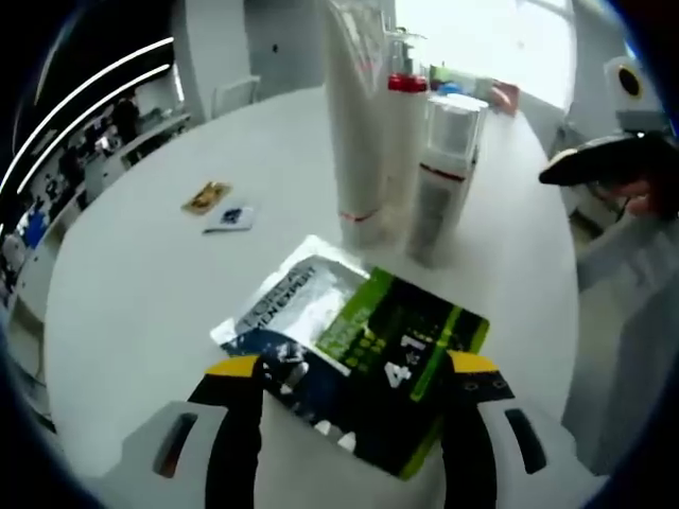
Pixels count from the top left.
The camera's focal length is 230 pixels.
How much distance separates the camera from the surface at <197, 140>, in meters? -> 0.509
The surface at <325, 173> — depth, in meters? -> 0.277
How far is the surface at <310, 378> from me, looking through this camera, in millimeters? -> 118
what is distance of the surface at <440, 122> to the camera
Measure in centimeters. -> 9.5
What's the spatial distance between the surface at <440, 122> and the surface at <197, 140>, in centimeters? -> 69.8
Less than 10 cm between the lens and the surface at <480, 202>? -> No.
